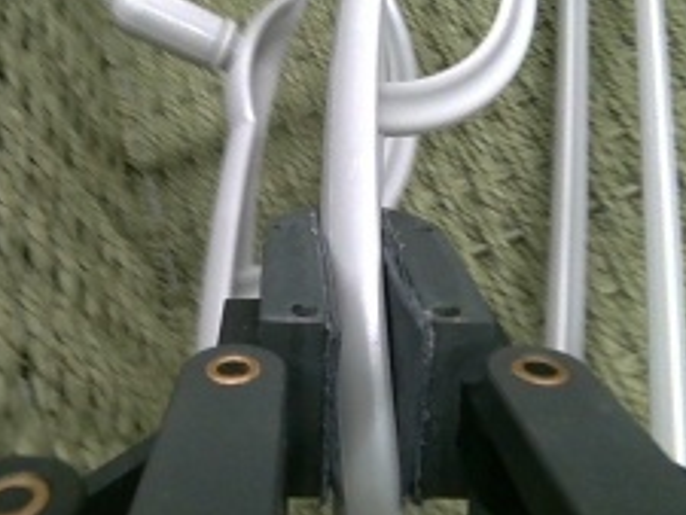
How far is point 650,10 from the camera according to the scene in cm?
23.3

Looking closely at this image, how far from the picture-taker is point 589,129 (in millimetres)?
224

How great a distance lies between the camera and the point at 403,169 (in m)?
0.220

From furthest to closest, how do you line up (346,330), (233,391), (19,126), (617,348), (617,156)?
(617,156) → (617,348) → (19,126) → (346,330) → (233,391)

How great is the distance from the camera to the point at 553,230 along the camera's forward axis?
209 mm

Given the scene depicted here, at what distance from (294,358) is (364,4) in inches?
2.95

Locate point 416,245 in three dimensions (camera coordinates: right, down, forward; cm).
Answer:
(1.0, -0.2, 9.6)

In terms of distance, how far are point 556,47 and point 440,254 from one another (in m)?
0.172

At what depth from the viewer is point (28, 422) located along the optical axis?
10.7 centimetres

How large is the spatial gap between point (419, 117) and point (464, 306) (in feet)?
0.152

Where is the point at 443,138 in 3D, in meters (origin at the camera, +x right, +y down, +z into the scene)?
(0.034, -0.041, 0.229)

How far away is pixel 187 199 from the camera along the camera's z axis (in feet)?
0.755

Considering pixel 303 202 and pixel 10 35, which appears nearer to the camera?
pixel 10 35

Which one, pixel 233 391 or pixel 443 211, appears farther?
pixel 443 211

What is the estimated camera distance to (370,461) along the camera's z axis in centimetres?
8.4

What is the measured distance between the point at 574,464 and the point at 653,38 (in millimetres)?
210

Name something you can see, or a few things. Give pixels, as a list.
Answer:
- grey hanger [361,138]

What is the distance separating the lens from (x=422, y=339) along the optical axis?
79 millimetres
